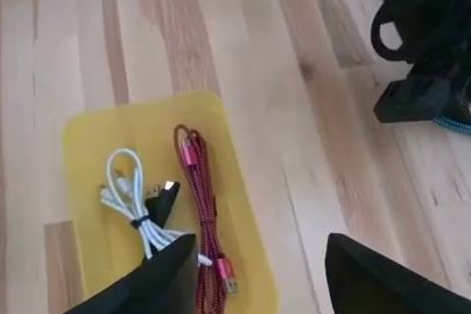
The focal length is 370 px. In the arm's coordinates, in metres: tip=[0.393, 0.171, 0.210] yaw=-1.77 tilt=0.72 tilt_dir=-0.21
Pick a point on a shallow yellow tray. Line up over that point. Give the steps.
Shallow yellow tray: at (135, 126)
Going straight down, the gripper lands at: (236, 299)
Error right in the image: about -0.098 m
Error up in the image: about 0.161 m
Image right, in the arm's axes = (cos(yaw), sin(yaw)) = (cos(-1.77), sin(-1.77)) = (-0.198, -0.980)
Image up, in the arm's axes = (-sin(yaw), cos(yaw)) = (0.980, -0.198)
Move = error right * image right + error up * image up = -0.098 * (-0.198, -0.980) + 0.161 * (0.980, -0.198) = (0.177, 0.064) m
Goal = tip + move = (0.393, 0.171) + (0.177, 0.064) = (0.570, 0.235) m
Distance to move = sqrt(0.177^2 + 0.064^2) = 0.188 m
Lined up already (within 0.02 m)? 0.188 >= 0.02, so no
